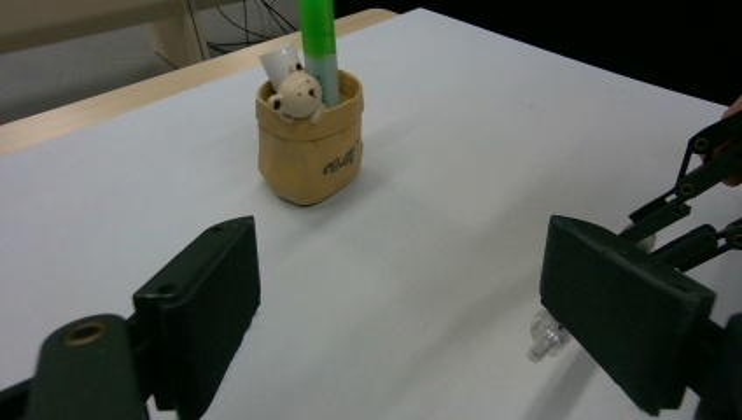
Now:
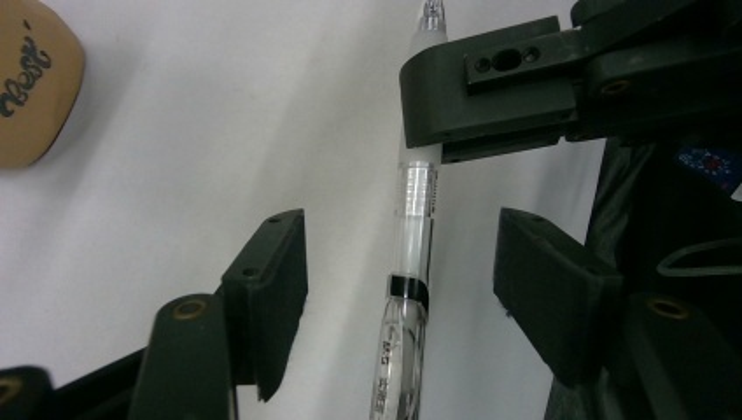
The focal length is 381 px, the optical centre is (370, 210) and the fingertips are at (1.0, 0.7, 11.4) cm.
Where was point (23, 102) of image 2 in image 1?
[333, 171]
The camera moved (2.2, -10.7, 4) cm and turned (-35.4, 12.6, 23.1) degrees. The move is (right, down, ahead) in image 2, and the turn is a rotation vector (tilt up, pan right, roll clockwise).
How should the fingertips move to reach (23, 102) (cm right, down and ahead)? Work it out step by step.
Same point in image 1: (333, 171)
Lens distortion: small
Without the rotation = (333, 171) rotated by (35.4, -12.6, -23.1) degrees = (142, -79)
Shift in y = -79 − 102 = -181 px
Pixels from centre = -79 − 210 = -289 px
Depth = (focal length × move down − pixels from centre × move ahead) ÷ shift = (381 × (-10.7) − (-289) × 4) ÷ (-181) = (-4076.7 − (-1156)) ÷ (-181) = -2920.7 ÷ (-181) = 16.1 cm
Right of the camera = (x − centre x) × depth ÷ focal length = (23 − 370) × 16.1 ÷ 381 = -14.7 cm
Down from the camera = (y − centre y) × depth ÷ focal length = (102 − 210) × 16.1 ÷ 381 = -4.6 cm
From the fingertips = (right, down, depth) − fingertips = (-14.7, -4.6, 16.1) − (1.0, 0.7, 11.4) = (-15.7, -5.3, 4.7) cm
If I closed now, would that point be between the fingertips? no
